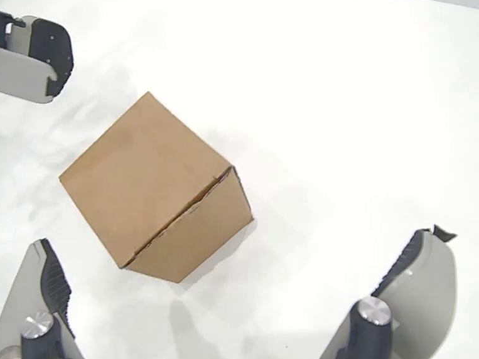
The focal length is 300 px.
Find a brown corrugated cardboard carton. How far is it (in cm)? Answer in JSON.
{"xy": [156, 194], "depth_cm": 17.2}
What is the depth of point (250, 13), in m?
0.296
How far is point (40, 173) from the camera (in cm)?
30.8
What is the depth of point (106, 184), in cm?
18.4
